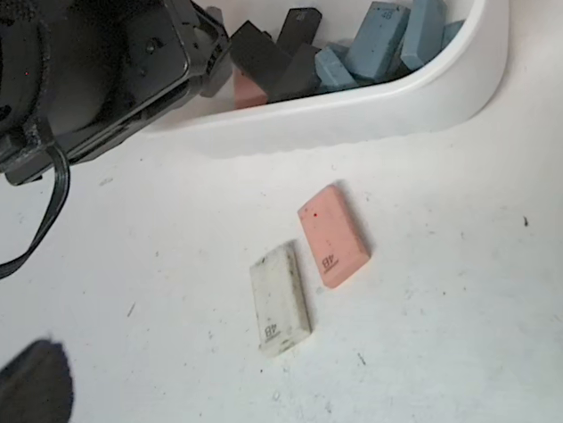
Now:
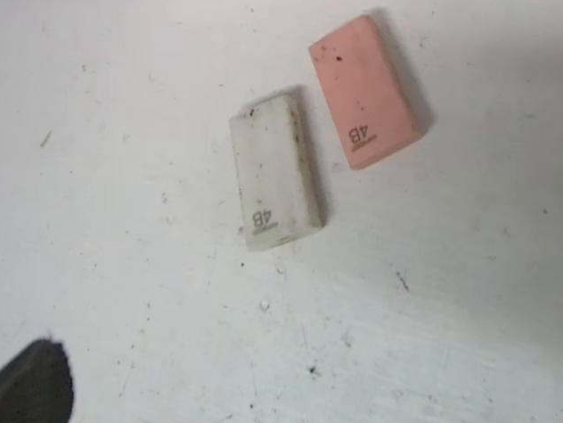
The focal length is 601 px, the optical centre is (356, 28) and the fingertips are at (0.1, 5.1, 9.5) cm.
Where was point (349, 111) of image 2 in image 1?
[322, 247]
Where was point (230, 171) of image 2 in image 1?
[251, 306]
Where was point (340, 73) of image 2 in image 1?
[316, 224]
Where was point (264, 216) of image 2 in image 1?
[271, 329]
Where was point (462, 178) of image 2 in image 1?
[395, 282]
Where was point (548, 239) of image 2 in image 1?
[447, 311]
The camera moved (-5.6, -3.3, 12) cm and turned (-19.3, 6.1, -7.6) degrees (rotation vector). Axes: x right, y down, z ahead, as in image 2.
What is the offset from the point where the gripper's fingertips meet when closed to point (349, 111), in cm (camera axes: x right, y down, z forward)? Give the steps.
Same point in image 1: (322, 247)
Lens distortion: small
Without the rotation = (322, 247) rotated by (19.3, -6.1, 7.6) degrees = (246, 27)
Shift in x = 246 - 349 = -103 px
Pixels from centre = 246 - 356 = -110 px
Depth = (focal length · move right - pixels from centre · move ahead) / shift = (601 · (-5.6) - (-110) · 12) / (-103) = (-3365.6 - (-1320)) / (-103) = -2045.6 / (-103) = 19.9 cm
Right of the camera ≈ -0.2 cm
Down from the camera ≈ 2.6 cm
From the fingertips = (right, down, depth) - fingertips = (-0.2, 2.6, 19.9) - (0.1, 5.1, 9.5) = (-0.3, -2.5, 10.4) cm
If I closed now, would that point be between the fingertips? no
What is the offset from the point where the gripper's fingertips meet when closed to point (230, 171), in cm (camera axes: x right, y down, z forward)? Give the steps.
Same point in image 1: (251, 306)
Lens distortion: small, but non-square pixels can throw off triangulation
Estimated depth ≈ 22.2 cm
Right of the camera ≈ -4.7 cm
Down from the camera ≈ 5.0 cm
From the fingertips = (right, down, depth) - fingertips = (-4.7, 5.0, 22.2) - (0.1, 5.1, 9.5) = (-4.8, -0.1, 12.7) cm
If I closed now, would that point be between the fingertips? no
